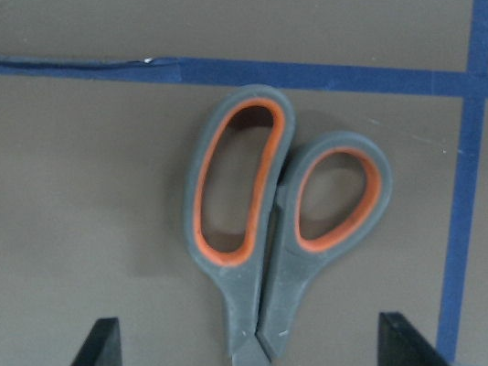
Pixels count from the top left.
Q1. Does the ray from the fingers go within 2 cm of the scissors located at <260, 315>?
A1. Yes

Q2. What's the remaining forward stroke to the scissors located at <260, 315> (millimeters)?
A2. 8

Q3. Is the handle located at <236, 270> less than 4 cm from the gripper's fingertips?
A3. Yes

